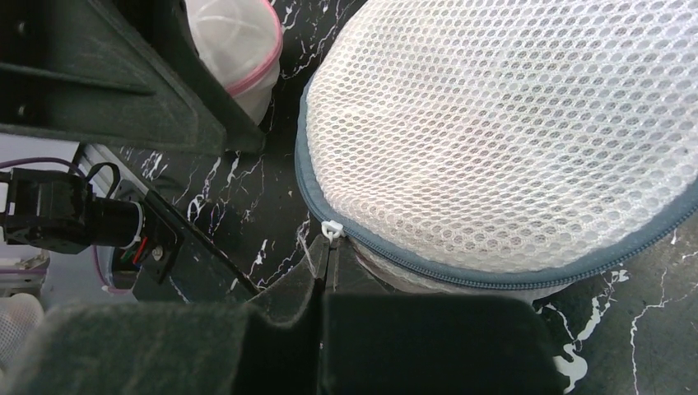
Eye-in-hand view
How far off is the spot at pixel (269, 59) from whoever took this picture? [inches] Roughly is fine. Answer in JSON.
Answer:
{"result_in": 13}
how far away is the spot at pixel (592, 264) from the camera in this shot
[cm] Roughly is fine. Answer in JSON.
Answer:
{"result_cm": 11}
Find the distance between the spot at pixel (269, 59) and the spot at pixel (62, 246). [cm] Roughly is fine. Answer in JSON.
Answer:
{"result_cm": 32}
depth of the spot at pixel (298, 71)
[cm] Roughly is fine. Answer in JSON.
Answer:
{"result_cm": 38}
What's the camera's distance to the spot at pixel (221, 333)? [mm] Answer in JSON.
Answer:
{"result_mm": 33}
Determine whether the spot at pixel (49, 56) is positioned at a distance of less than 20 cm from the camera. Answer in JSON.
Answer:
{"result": true}
